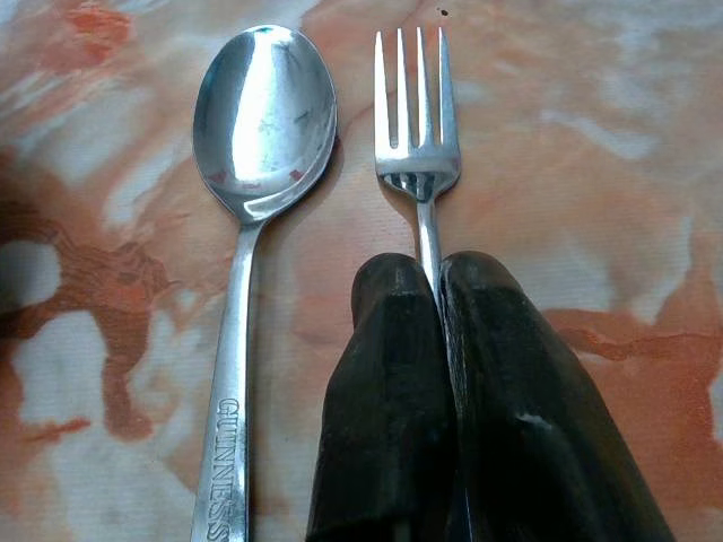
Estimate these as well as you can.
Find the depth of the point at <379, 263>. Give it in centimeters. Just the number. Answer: 10.5
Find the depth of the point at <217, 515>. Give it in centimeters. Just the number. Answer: 8.9
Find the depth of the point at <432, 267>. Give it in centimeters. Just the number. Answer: 11.7
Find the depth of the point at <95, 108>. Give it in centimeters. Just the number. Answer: 16.0
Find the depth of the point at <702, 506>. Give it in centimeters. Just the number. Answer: 8.7
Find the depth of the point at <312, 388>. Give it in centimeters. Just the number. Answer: 10.5
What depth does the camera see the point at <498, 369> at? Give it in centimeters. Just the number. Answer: 6.2
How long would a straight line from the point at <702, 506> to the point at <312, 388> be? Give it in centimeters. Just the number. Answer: 8.1
